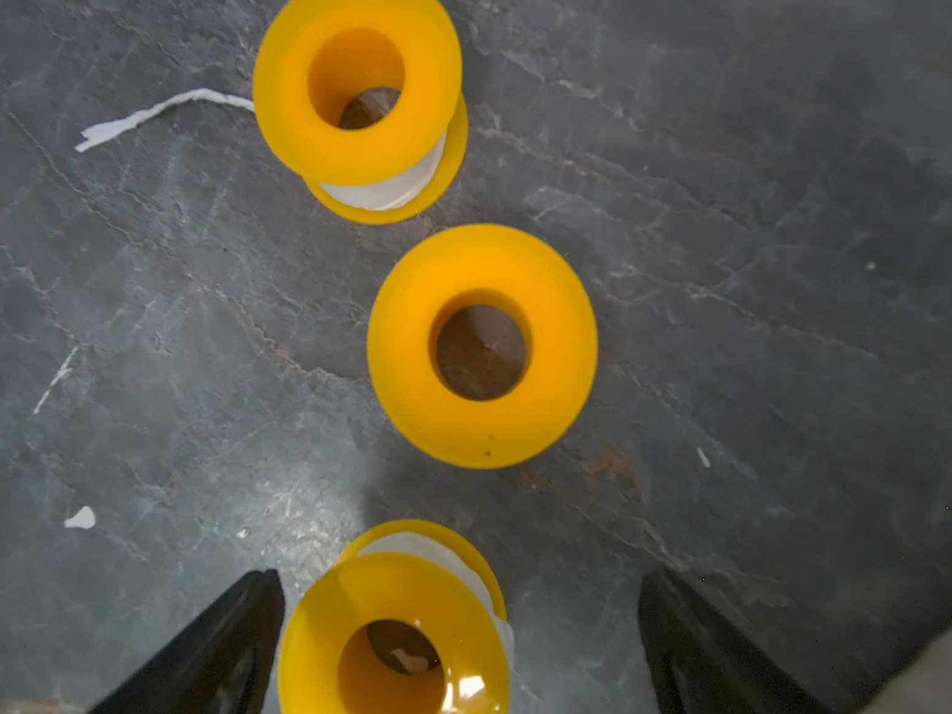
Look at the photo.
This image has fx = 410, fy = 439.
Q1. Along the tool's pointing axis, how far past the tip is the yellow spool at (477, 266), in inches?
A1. Approximately 1.7 in.

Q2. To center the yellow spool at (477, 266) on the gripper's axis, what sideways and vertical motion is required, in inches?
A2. 0.2 in right and 2.3 in up.

